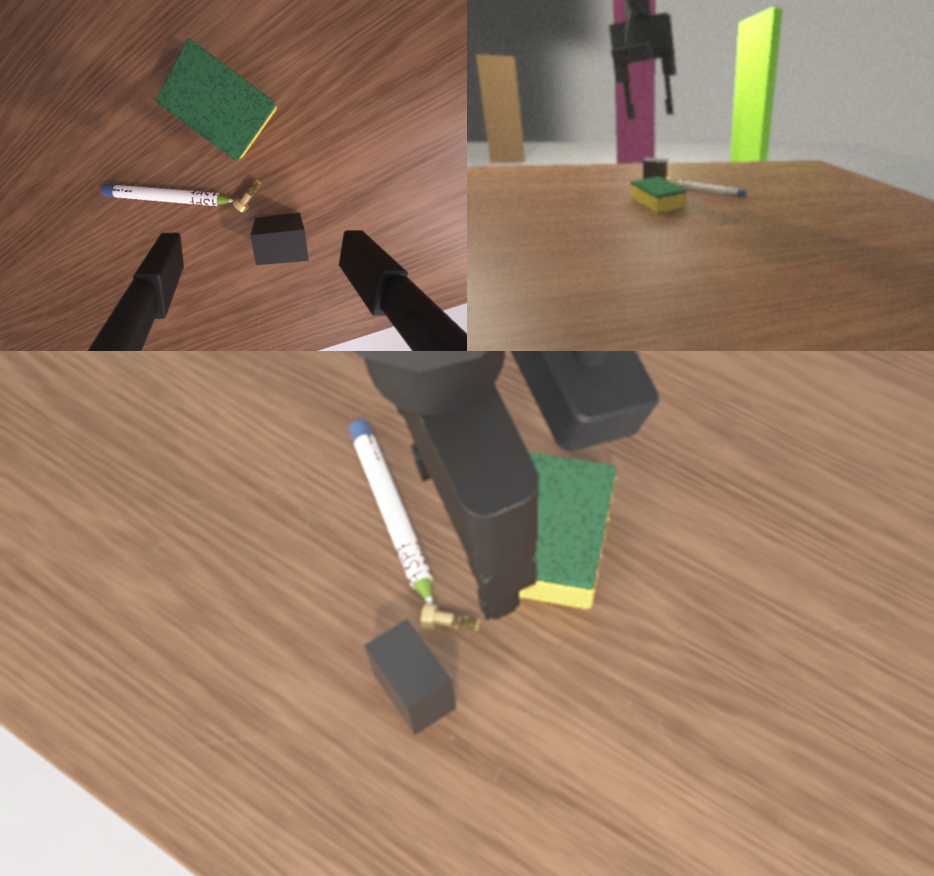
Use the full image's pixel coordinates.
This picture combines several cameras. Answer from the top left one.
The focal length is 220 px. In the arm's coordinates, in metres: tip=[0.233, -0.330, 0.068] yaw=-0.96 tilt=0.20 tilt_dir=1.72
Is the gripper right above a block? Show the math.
Block: at (279, 240)
Going straight down, the gripper lands at: (271, 186)
Error right in the picture ≈ 0.009 m
Error up in the picture ≈ -0.038 m
Picture right, in the arm's axes = (cos(yaw), sin(yaw)) = (cos(-0.96), sin(-0.96)) = (0.574, -0.819)
Picture up, in the arm's axes = (-sin(yaw), cos(yaw)) = (0.819, 0.574)
Move = error right * picture right + error up * picture up = 0.009 * (0.574, -0.819) + (-0.038) * (0.819, 0.574) = (-0.026, -0.029) m
New position = tip + move = (0.233, -0.330) + (-0.026, -0.029) = (0.207, -0.359) m
Distance to move = sqrt((-0.026)^2 + (-0.029)^2) = 0.039 m
Lined up (within 0.02 m)? 0.039 >= 0.02, so no
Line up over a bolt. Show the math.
Bolt: at (245, 198)
Going straight down, the gripper lands at: (271, 186)
Error right in the picture ≈ -0.024 m
Error up in the picture ≈ -0.011 m
Picture right, in the arm's axes = (cos(yaw), sin(yaw)) = (cos(-0.96), sin(-0.96)) = (0.574, -0.819)
Picture up, in the arm's axes = (-sin(yaw), cos(yaw)) = (0.819, 0.574)
Move = error right * picture right + error up * picture up = -0.024 * (0.574, -0.819) + (-0.011) * (0.819, 0.574) = (-0.023, 0.013) m
New position = tip + move = (0.233, -0.330) + (-0.023, 0.013) = (0.210, -0.317) m
Distance to move = sqrt((-0.023)^2 + 0.013^2) = 0.026 m
Lined up before moving (within 0.02 m)? 0.026 >= 0.02, so no
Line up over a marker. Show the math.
Marker: at (165, 195)
Going straight down, the gripper lands at: (271, 186)
Error right in the picture ≈ -0.107 m
Error up in the picture ≈ -0.010 m
Picture right, in the arm's axes = (cos(yaw), sin(yaw)) = (cos(-0.96), sin(-0.96)) = (0.574, -0.819)
Picture up, in the arm's axes = (-sin(yaw), cos(yaw)) = (0.819, 0.574)
Move = error right * picture right + error up * picture up = -0.107 * (0.574, -0.819) + (-0.010) * (0.819, 0.574) = (-0.070, 0.082) m
New position = tip + move = (0.233, -0.330) + (-0.070, 0.082) = (0.163, -0.248) m
Distance to move = sqrt((-0.070)^2 + 0.082^2) = 0.108 m
Lined up before moving (within 0.02 m)? 0.108 >= 0.02, so no
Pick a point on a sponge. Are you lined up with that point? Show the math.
Sponge: at (215, 101)
Going straight down, the gripper lands at: (271, 186)
Error right in the picture ≈ -0.047 m
Error up in the picture ≈ 0.076 m
Picture right, in the arm's axes = (cos(yaw), sin(yaw)) = (cos(-0.96), sin(-0.96)) = (0.574, -0.819)
Picture up, in the arm's axes = (-sin(yaw), cos(yaw)) = (0.819, 0.574)
Move = error right * picture right + error up * picture up = -0.047 * (0.574, -0.819) + 0.076 * (0.819, 0.574) = (0.035, 0.082) m
New position = tip + move = (0.233, -0.330) + (0.035, 0.082) = (0.268, -0.248) m
Distance to move = sqrt(0.035^2 + 0.082^2) = 0.089 m
Lined up (within 0.02 m)? 0.089 >= 0.02, so no
